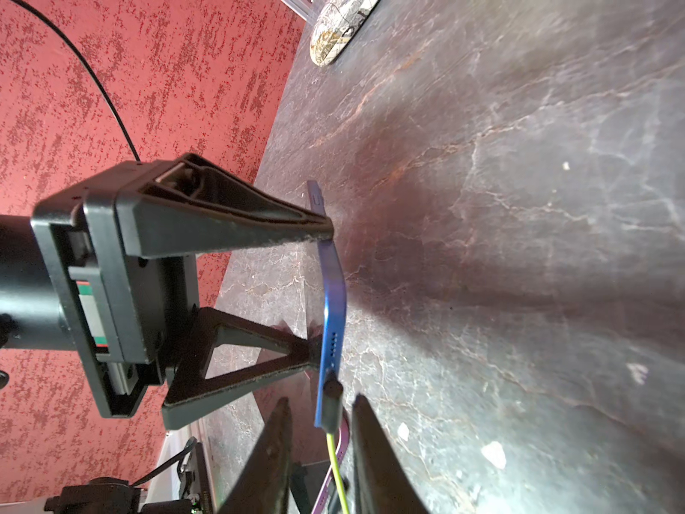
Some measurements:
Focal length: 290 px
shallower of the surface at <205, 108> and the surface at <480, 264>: surface at <480, 264>
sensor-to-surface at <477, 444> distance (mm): 137
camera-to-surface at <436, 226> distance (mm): 184
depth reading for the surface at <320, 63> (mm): 374
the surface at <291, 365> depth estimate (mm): 156
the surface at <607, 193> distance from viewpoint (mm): 124
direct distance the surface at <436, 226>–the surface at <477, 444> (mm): 107
